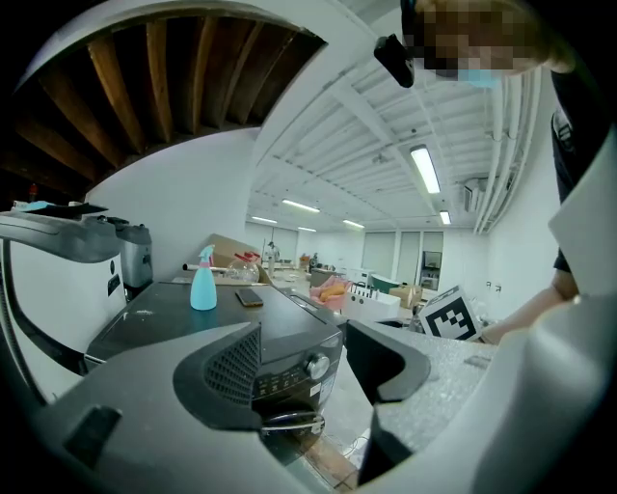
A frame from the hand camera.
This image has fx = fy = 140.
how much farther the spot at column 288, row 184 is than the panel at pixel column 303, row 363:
3.20 metres
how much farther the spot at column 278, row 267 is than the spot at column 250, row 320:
6.28 metres
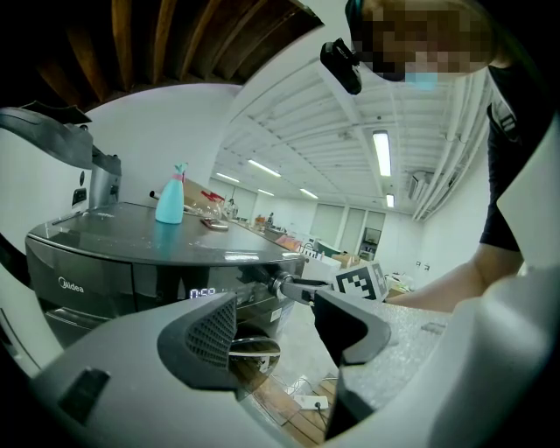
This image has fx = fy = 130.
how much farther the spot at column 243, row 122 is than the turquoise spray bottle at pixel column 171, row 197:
1.78 metres
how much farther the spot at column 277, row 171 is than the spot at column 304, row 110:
2.83 metres
